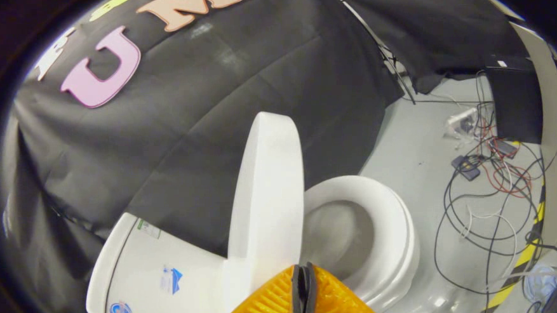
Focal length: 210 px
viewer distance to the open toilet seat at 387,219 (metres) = 0.253
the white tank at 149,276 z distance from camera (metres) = 0.272
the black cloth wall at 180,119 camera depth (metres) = 0.601
